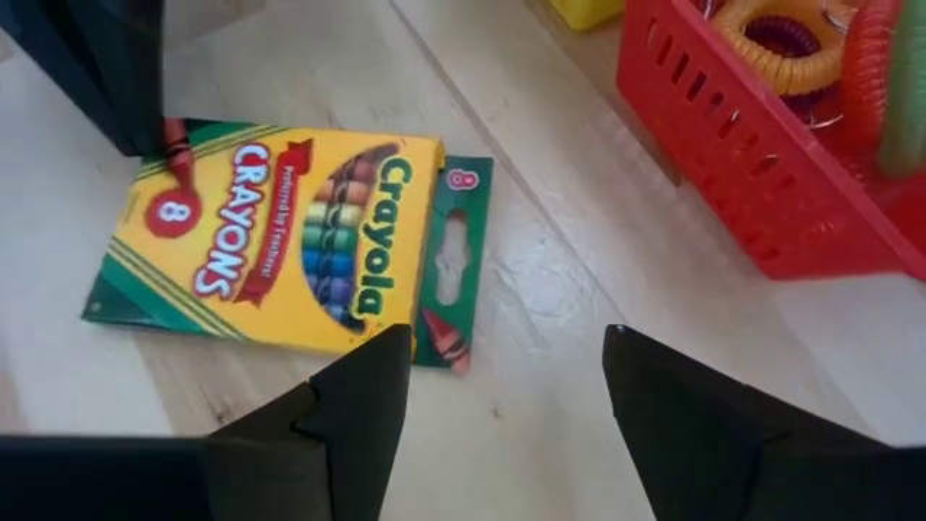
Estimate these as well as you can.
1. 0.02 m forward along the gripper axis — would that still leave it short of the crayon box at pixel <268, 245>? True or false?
true
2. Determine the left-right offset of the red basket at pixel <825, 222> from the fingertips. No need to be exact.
0.07 m right
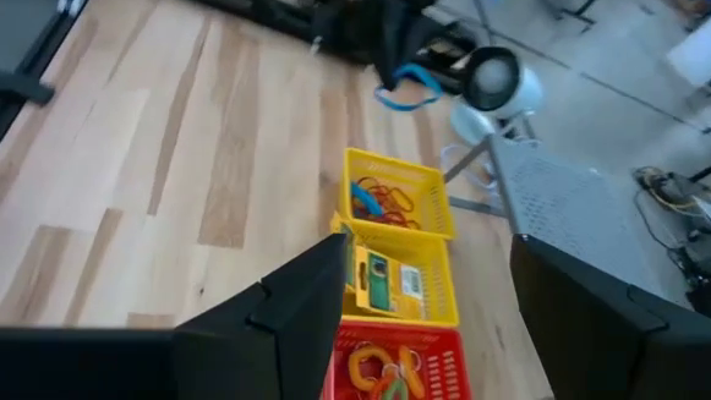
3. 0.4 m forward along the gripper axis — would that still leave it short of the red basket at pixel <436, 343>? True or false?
false
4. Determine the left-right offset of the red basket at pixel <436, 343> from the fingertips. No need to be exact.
0.04 m right
